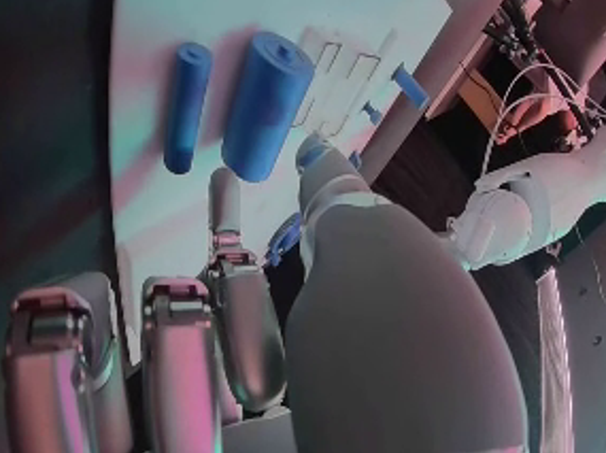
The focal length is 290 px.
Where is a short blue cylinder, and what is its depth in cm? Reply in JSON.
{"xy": [275, 77], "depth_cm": 11.8}
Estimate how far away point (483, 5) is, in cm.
37.7
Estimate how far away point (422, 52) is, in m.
0.309
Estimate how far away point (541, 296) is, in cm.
221.7
